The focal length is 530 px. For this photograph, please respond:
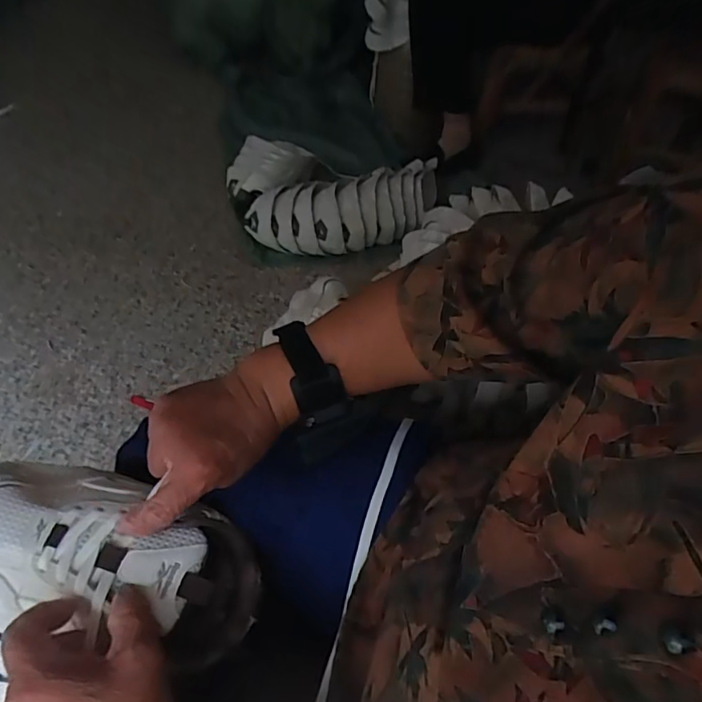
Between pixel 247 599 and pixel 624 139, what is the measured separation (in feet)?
4.176

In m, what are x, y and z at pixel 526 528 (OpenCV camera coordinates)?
(0.078, 0.079, 0.234)

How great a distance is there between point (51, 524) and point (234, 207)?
3.209 feet

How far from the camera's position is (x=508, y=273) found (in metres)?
0.304

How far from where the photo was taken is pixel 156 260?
3.905 ft

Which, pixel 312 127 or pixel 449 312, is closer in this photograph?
pixel 449 312

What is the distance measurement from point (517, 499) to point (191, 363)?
33.71 inches

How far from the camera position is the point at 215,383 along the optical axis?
0.383 m

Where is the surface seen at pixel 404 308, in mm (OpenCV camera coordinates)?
(35, -28, 347)

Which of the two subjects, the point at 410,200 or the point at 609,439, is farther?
the point at 410,200

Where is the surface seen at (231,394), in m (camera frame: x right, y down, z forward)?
(-0.084, 0.031, 0.373)

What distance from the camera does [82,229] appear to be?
123.9cm

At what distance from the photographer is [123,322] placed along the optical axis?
106.4 centimetres

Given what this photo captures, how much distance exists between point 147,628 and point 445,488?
0.211 m

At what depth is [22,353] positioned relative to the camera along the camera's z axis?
3.311 feet

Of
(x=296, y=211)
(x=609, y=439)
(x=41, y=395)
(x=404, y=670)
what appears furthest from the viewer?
(x=296, y=211)

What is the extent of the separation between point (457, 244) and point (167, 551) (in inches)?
10.88

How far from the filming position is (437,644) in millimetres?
265

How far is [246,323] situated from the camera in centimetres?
107.8

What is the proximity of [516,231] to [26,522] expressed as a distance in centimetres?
36.3

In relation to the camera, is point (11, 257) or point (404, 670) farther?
point (11, 257)

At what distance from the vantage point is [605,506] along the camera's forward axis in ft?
0.693

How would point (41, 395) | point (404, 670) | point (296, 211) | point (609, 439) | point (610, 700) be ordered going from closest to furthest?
point (610, 700), point (609, 439), point (404, 670), point (41, 395), point (296, 211)
